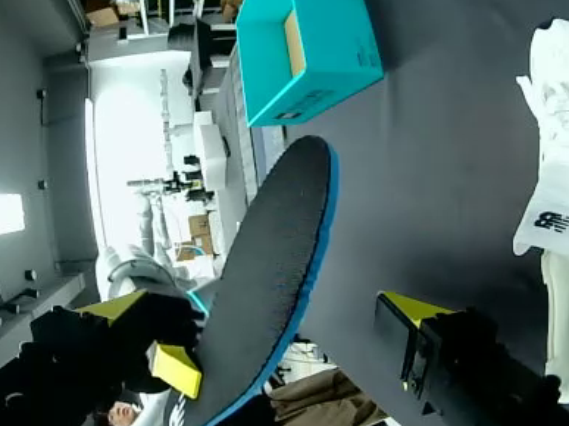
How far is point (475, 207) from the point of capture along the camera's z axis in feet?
1.052

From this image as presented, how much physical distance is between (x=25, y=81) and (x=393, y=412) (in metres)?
5.270

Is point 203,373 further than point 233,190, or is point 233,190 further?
point 233,190

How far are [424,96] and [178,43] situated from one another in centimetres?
462.0

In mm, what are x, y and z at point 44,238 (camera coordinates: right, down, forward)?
(-3641, 495, 3692)

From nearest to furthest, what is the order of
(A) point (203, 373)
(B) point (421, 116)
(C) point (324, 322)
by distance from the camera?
(A) point (203, 373) → (B) point (421, 116) → (C) point (324, 322)

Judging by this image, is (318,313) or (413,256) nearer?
(413,256)

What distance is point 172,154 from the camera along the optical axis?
420.2 cm

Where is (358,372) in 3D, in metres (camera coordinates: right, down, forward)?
(0.179, 0.384, 0.658)

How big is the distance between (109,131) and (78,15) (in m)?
2.084

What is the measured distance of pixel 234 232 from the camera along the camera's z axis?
2015 millimetres

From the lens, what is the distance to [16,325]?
198.7 cm

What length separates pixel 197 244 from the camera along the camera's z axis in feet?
14.748

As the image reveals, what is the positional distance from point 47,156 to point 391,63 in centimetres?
530.6

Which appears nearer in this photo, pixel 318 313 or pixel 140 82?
pixel 318 313

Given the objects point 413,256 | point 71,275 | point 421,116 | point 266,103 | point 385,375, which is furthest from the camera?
point 71,275

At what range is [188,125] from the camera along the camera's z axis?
411.6 centimetres

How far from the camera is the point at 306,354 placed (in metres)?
2.305

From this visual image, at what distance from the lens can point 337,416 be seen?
1.244 meters

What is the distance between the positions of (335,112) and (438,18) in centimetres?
31.3

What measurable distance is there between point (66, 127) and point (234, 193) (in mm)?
4014

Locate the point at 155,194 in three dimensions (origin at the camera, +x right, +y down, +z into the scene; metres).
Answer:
(-0.726, -0.095, 1.631)

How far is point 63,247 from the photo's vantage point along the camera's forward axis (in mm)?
4047
